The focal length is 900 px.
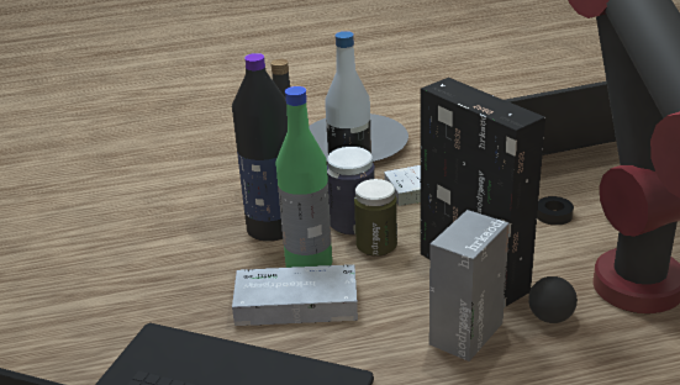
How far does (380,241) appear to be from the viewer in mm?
1426

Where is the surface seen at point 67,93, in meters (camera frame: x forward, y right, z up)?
(2.063, -0.631, 0.230)

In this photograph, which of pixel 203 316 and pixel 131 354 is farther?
pixel 203 316

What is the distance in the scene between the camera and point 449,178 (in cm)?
131.6

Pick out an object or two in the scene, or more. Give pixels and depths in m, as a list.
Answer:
- box [468,284]: 1.161 m
- jar [375,217]: 1.403 m
- ball [553,299]: 1.247 m

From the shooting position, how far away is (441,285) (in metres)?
1.191

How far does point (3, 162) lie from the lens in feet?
5.859

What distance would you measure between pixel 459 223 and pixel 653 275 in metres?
0.307

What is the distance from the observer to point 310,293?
1.312 meters

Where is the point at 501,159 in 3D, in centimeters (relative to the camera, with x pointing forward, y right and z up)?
(121.4, 21.7, 4.4)

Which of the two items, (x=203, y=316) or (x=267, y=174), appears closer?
(x=203, y=316)

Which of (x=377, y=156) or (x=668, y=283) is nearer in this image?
(x=668, y=283)

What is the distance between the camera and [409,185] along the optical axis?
5.182ft

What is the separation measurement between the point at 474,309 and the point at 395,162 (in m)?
0.569

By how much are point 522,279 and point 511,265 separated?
45 millimetres

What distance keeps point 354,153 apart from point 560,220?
35.8cm

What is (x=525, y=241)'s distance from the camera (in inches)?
50.62

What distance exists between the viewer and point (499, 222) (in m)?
1.204
